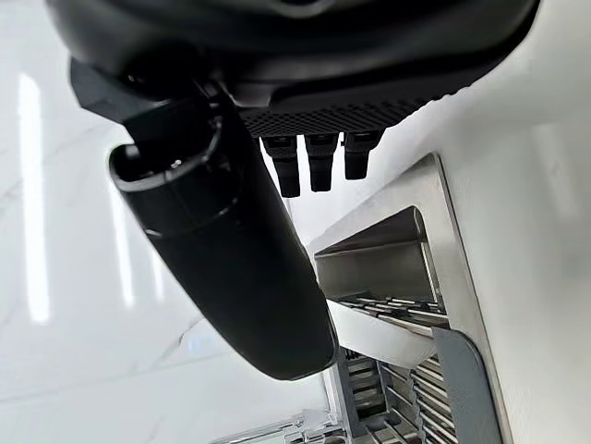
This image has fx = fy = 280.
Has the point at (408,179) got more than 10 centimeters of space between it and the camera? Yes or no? Yes
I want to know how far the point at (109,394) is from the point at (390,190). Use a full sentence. The 3D distance between the point at (109,394) and the point at (390,190) comes to 60.6 centimeters.
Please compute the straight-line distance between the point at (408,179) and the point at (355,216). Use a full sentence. The actual distance between the point at (408,179) and the point at (355,216) is close to 8.0 centimeters.
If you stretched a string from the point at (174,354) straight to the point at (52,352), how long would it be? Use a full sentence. The Euclidean distance from the point at (174,354) to the point at (52,352) measures 21.0 centimeters.
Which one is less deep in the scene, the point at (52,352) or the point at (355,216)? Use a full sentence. Weighing the point at (52,352) against the point at (355,216) for camera distance, the nearer is the point at (355,216).
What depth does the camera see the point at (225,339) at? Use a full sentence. The z-distance from the camera to the point at (225,339) is 7.0 centimeters.
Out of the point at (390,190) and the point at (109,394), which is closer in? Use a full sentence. Checking the point at (390,190) against the point at (109,394), the one with less depth is the point at (390,190).
